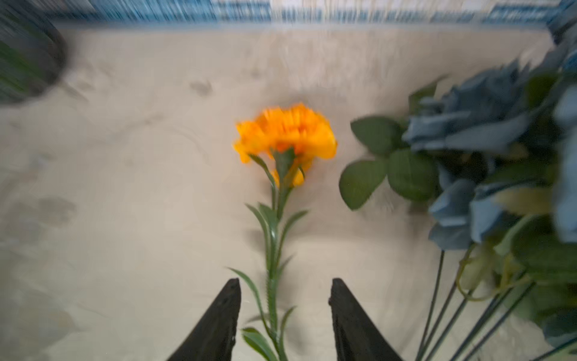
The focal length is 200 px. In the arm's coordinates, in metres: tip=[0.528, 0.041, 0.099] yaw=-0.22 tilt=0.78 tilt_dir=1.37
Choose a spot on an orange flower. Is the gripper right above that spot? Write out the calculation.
Orange flower: at (285, 131)
Where the gripper would land: (284, 274)
Error right in the image ≈ 0.002 m
Error up in the image ≈ 0.084 m
Image right, in the arm's axes = (cos(yaw), sin(yaw)) = (cos(-0.22), sin(-0.22)) = (0.976, -0.218)
Image up, in the arm's axes = (-sin(yaw), cos(yaw)) = (0.218, 0.976)
Move = error right · image right + error up · image up = 0.002 · (0.976, -0.218) + 0.084 · (0.218, 0.976) = (0.020, 0.082) m
Goal = tip + move = (0.528, 0.041) + (0.020, 0.082) = (0.548, 0.123) m
Distance to move = √(0.020² + 0.082²) = 0.084 m
Lined up (within 0.02 m)? 0.084 ≥ 0.02, so no
